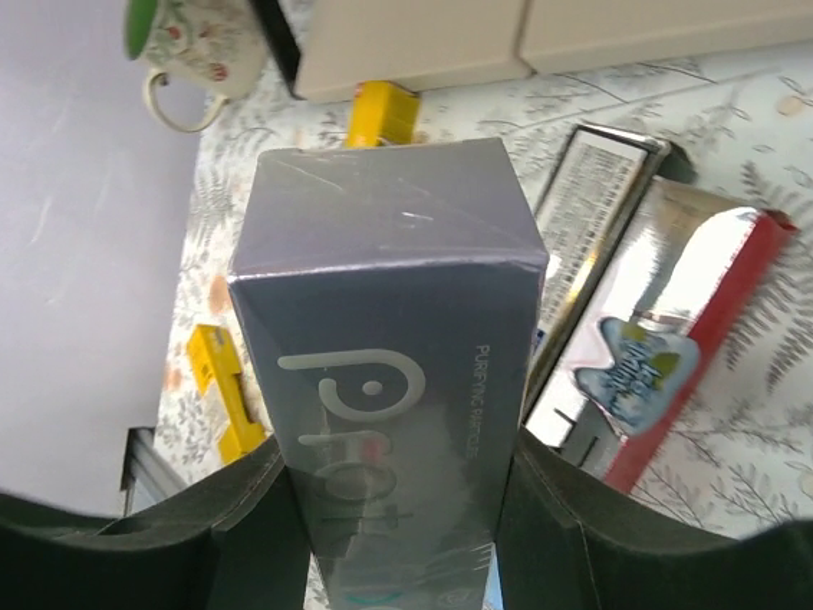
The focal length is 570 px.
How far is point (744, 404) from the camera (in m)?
0.24
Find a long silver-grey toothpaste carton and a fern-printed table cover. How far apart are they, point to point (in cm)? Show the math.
Long silver-grey toothpaste carton: at (387, 273), depth ≈ 7.4 cm
Fern-printed table cover: at (766, 448), depth ≈ 23.8 cm
Offset across the image ≈ 16.3 cm
Depth offset = 23.8 - 7.4 = 16.4 cm
Total distance = sqrt(offset across the image^2 + depth offset^2) = sqrt(16.3^2 + 16.4^2) = 23.1 cm
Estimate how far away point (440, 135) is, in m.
0.39
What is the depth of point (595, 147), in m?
0.26
